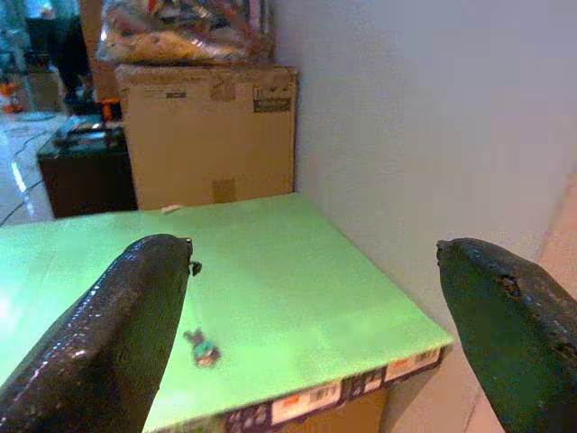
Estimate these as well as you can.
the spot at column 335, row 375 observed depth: 37 cm
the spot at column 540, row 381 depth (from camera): 6 cm
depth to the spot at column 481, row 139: 35 cm
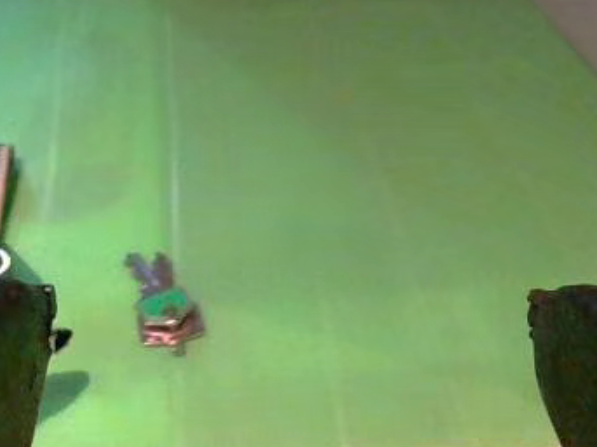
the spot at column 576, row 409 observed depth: 9 cm
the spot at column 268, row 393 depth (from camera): 25 cm
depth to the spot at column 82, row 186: 32 cm
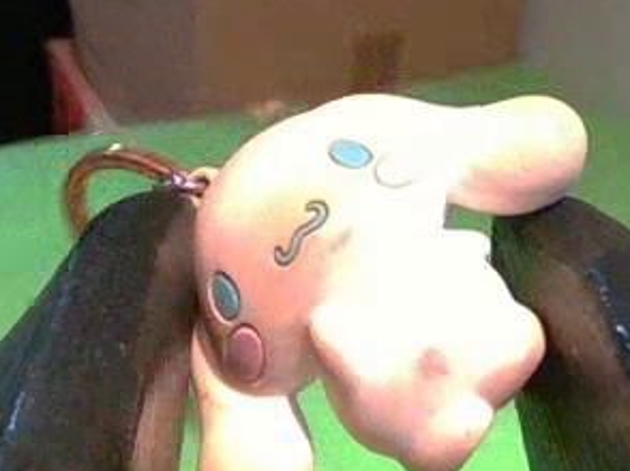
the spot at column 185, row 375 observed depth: 9 cm
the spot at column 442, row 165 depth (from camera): 9 cm
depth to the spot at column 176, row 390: 8 cm
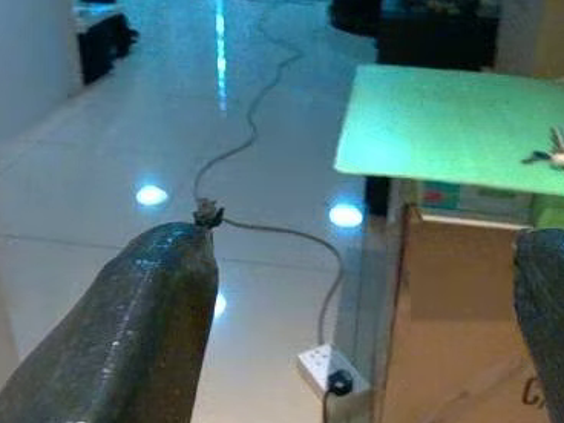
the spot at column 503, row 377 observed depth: 80 cm
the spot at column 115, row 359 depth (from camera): 7 cm
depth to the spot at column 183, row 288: 8 cm
